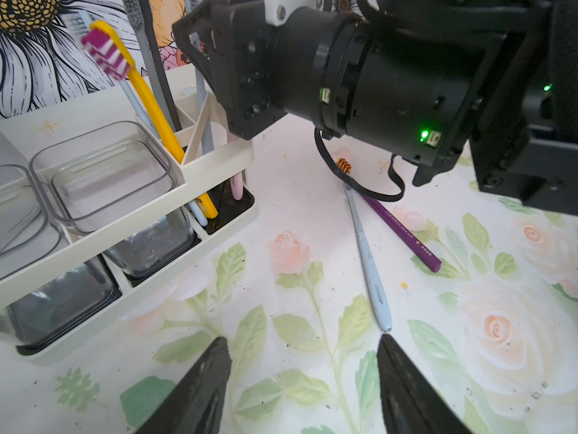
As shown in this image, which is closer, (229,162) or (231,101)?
(231,101)

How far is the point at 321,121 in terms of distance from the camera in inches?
5.68

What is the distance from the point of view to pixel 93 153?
21.8 cm

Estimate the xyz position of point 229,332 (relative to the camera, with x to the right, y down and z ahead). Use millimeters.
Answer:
(-53, 98, 237)

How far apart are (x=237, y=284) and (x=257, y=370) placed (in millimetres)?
75

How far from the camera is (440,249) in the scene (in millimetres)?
294

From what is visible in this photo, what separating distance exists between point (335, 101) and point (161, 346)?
232 millimetres

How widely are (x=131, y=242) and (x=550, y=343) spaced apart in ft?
1.356

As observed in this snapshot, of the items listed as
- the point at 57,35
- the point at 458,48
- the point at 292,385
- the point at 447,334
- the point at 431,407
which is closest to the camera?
the point at 431,407

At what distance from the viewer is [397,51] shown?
0.109m

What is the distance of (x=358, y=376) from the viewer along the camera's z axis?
22.0 centimetres

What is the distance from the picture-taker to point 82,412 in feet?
0.669

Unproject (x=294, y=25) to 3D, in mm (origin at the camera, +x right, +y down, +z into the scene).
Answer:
(3, -96, 132)

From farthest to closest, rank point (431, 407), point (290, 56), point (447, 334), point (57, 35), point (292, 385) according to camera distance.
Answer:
point (57, 35) → point (447, 334) → point (292, 385) → point (290, 56) → point (431, 407)

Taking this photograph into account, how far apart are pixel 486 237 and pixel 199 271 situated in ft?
1.133

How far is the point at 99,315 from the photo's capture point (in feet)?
0.743

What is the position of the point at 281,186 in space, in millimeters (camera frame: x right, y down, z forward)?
(-9, -39, 339)

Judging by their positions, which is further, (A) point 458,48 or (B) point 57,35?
(B) point 57,35

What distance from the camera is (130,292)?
238mm

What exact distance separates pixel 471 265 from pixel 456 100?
25.2 cm

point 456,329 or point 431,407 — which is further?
point 456,329

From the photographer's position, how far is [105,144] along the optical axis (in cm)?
22.0

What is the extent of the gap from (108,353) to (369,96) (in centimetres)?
27.2
